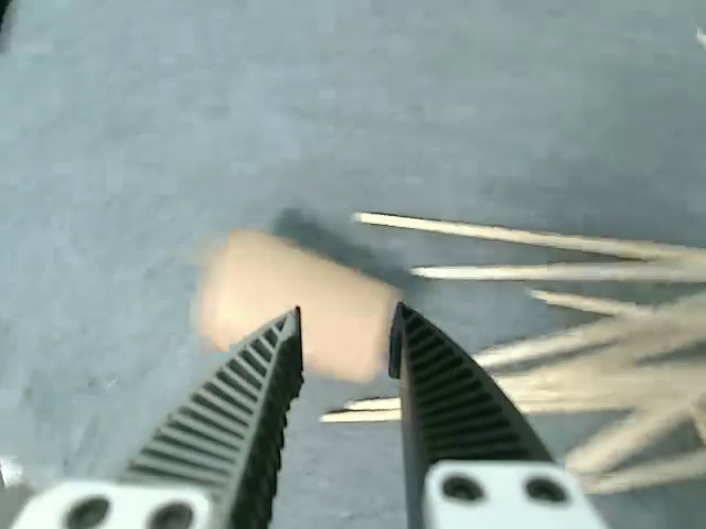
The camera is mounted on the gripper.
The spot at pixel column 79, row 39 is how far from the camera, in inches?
12.6 inches
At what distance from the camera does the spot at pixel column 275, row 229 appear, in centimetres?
28.4 centimetres
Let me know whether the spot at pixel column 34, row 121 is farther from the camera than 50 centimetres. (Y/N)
N
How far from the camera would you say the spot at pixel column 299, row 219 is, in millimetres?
282 millimetres
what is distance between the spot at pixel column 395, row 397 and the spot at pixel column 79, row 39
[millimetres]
294 millimetres
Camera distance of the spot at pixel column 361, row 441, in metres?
0.275 metres
